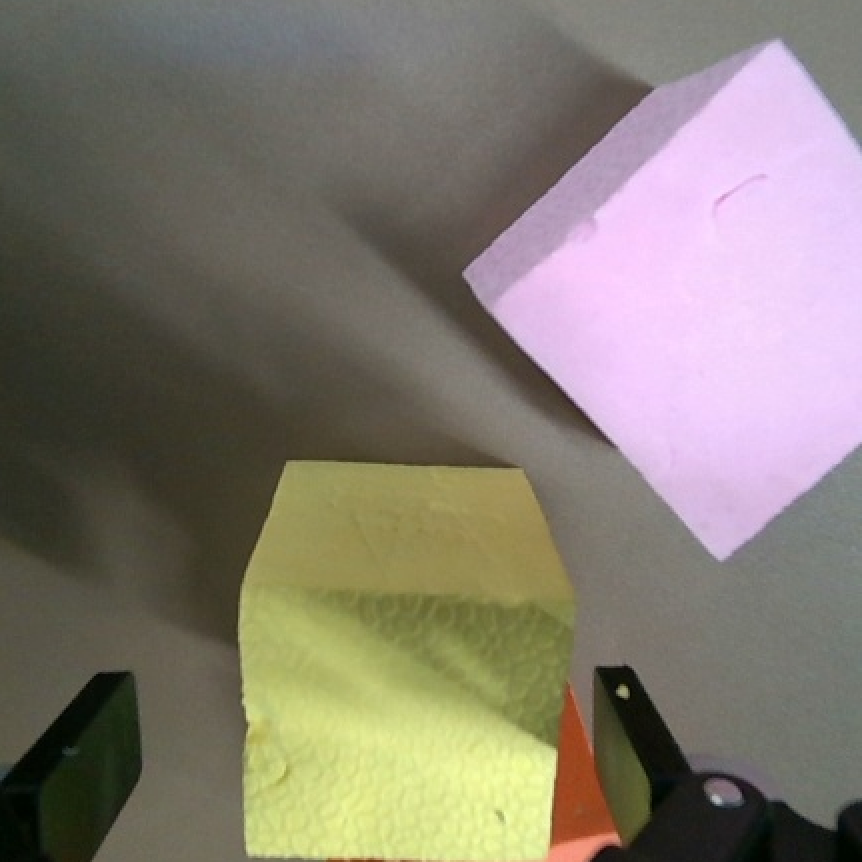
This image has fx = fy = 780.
- Filling the blank in 'the pink block at pixel [723, 283] is to the ___ of the orange block at pixel [581, 815]', which word makes it false, left or right?
1. right
2. left
- 2
- Name the side of the yellow block at pixel [407, 595] where the pink block at pixel [723, 283] is, right or left.
1. left
2. right
- 2
- To nest the yellow block at pixel [407, 595] onto the orange block at pixel [581, 815], which horizontal direction must the yellow block at pixel [407, 595] move as the camera sees it: right or left?
1. left
2. right
- 2
